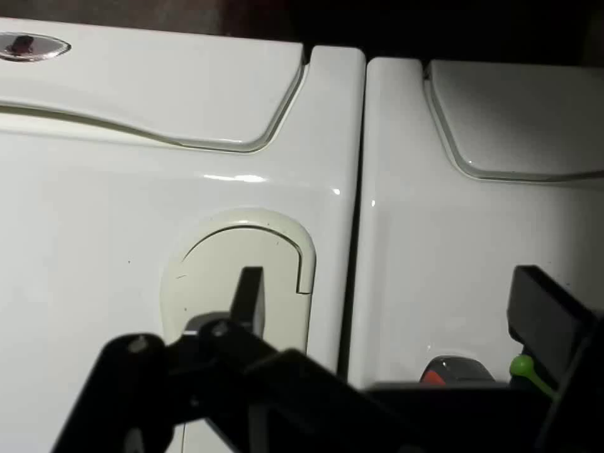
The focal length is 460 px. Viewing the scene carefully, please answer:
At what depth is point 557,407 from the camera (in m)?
0.079

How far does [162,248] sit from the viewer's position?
16.55 inches

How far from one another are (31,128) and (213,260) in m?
0.207

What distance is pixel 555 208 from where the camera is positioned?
39.9cm

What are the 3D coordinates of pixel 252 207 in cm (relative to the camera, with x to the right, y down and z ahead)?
(-4.4, -1.6, 41.1)

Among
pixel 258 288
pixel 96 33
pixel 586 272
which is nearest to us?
pixel 258 288

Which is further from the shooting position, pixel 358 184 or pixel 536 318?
pixel 358 184

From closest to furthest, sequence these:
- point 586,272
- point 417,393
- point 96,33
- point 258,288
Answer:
point 417,393 → point 258,288 → point 586,272 → point 96,33

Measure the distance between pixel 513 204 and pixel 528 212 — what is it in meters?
0.015

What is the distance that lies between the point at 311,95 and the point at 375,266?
168 millimetres

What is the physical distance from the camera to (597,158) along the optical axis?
1.326ft

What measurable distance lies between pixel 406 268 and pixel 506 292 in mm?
89

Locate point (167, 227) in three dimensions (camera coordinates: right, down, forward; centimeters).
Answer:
(-12.2, 0.1, 41.9)

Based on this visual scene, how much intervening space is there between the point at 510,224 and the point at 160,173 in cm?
31.2

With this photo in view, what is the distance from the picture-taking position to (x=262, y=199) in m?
0.411

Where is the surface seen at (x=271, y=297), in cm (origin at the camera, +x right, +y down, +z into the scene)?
(-2.7, 6.3, 41.1)

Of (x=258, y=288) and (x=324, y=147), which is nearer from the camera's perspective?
(x=258, y=288)

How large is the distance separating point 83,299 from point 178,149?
0.543 ft

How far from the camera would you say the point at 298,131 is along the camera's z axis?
41.7 centimetres

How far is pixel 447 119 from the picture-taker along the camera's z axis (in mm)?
419

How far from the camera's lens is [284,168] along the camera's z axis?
0.410 metres

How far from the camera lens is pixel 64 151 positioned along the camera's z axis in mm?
422

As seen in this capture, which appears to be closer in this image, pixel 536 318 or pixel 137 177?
pixel 536 318
